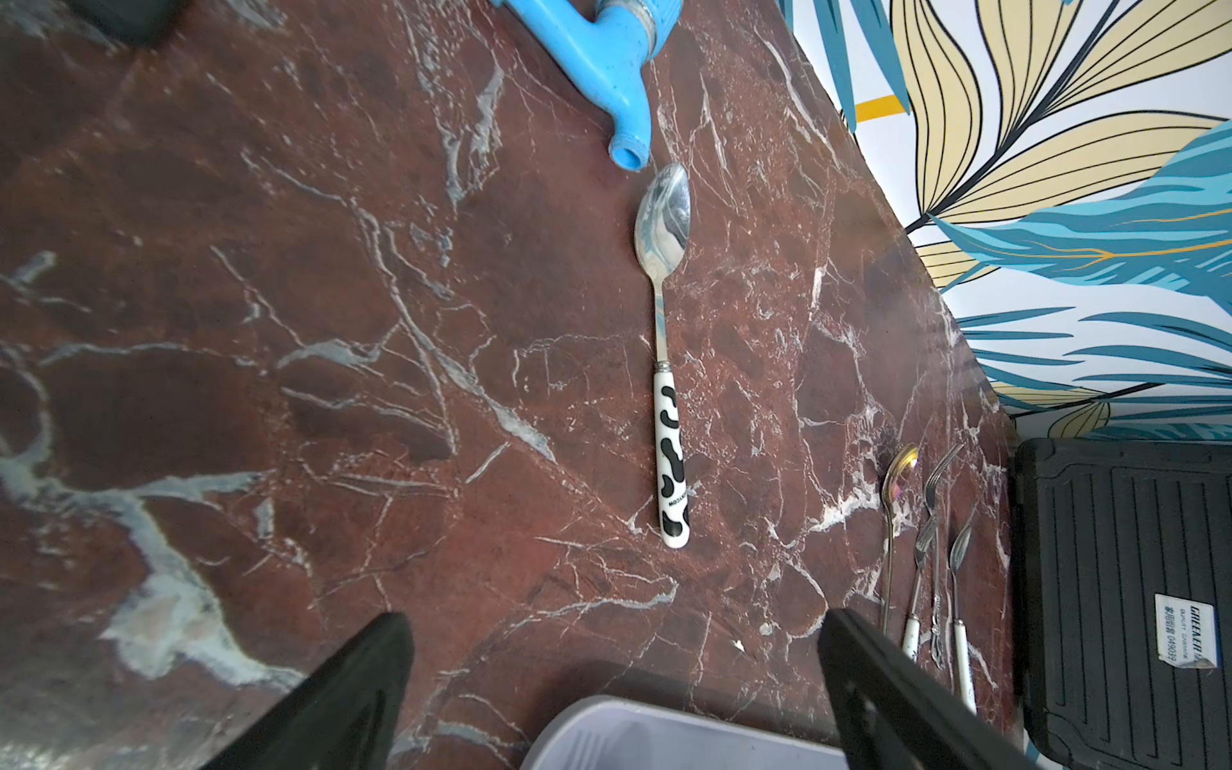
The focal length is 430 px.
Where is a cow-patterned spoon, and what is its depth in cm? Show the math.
Position in the image: (661, 231)
Edge pixels: (661, 534), (662, 169)
Span in the image = √((662 - 661)² + (534 - 169)²) = 365 px
Real span ≈ 17.1 cm
Distance = focal length · real span / span in the image = 430 · 17.1 / 365 = 20.1 cm
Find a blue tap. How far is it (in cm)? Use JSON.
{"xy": [600, 52], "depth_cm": 19.5}
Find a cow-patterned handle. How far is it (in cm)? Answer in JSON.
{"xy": [669, 450], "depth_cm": 21.6}
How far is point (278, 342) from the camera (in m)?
0.136
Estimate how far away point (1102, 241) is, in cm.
42.8
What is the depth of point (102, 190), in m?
0.116
